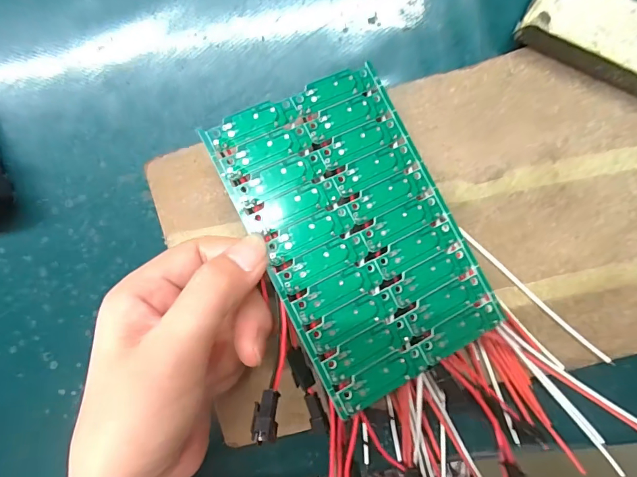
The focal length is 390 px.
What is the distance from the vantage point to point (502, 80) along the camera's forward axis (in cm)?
20.8

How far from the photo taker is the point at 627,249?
0.224 metres

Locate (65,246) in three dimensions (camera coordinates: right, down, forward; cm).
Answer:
(-13.8, 0.5, 20.1)

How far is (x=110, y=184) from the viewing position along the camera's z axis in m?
0.200

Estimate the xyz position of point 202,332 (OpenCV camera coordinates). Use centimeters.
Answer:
(-4.3, 3.5, 14.1)

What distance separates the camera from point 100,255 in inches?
8.00

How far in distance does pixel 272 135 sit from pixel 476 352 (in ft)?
0.521

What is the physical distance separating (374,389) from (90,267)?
0.526 feet

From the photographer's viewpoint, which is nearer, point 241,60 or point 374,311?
point 374,311

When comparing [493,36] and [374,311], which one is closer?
[374,311]

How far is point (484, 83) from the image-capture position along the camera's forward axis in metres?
0.207

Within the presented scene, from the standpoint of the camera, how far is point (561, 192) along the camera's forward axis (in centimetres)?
21.8

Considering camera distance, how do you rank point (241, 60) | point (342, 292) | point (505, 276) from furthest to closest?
1. point (505, 276)
2. point (241, 60)
3. point (342, 292)

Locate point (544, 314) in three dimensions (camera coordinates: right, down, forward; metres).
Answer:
(0.120, 0.041, 0.224)

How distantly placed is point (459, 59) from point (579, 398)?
194 millimetres

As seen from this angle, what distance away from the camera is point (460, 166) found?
0.697 ft

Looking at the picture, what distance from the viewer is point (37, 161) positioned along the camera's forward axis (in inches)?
7.77

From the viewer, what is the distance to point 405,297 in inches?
7.21

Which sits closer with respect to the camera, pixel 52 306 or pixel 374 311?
pixel 374 311

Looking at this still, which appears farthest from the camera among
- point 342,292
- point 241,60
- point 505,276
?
point 505,276

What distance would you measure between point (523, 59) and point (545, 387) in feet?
0.569

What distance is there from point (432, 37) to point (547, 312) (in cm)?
15.7

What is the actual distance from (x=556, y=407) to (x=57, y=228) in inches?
11.45
